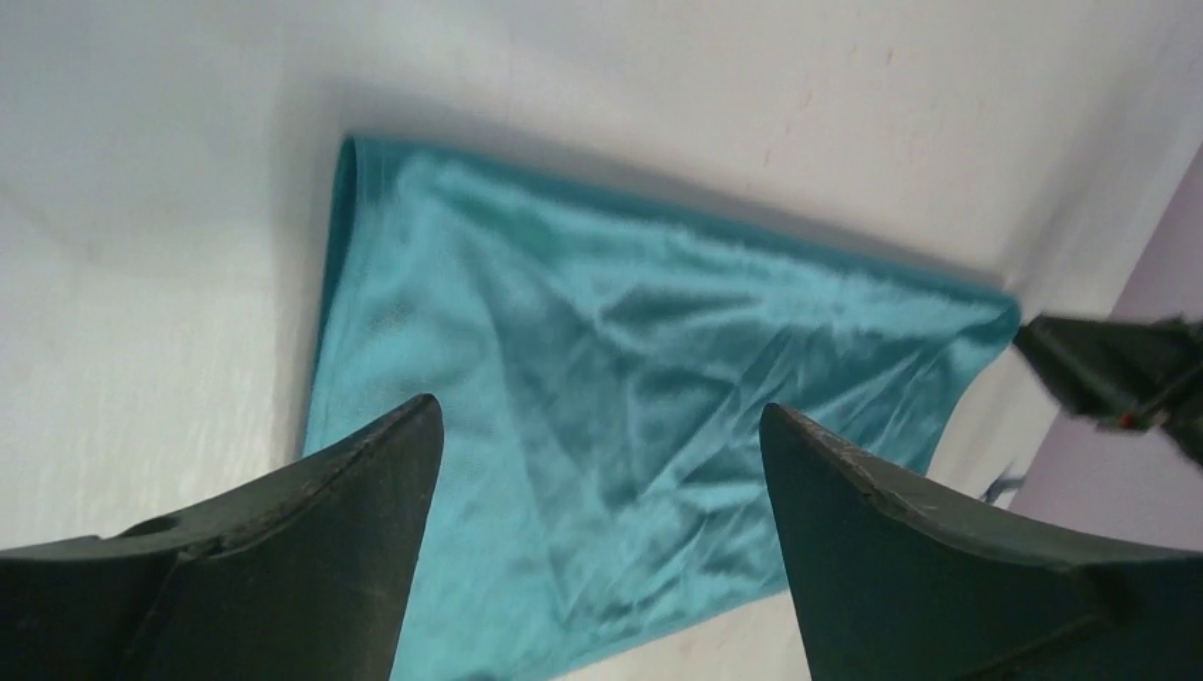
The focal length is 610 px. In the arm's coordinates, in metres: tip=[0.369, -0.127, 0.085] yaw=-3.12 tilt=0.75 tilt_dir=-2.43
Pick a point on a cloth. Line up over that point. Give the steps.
Cloth: at (599, 409)
Spot straight below the gripper: (472, 322)
Gap right in the image ≈ 0.052 m
Gap up in the image ≈ -0.052 m
Image right, in the arm's axes = (cos(yaw), sin(yaw)) = (cos(-3.12), sin(-3.12)) = (-1.000, -0.022)
Image up, in the arm's axes = (-sin(yaw), cos(yaw)) = (0.022, -1.000)
Move = gap right × image right + gap up × image up = 0.052 × (-1.000, -0.022) + (-0.052) × (0.022, -1.000) = (-0.053, 0.051) m
Target = tip + move = (0.369, -0.127) + (-0.053, 0.051) = (0.316, -0.076) m
Distance to move = √((-0.053)² + 0.051²) = 0.074 m
Lined up already (within 0.02 m)? 0.074 ≥ 0.02, so no
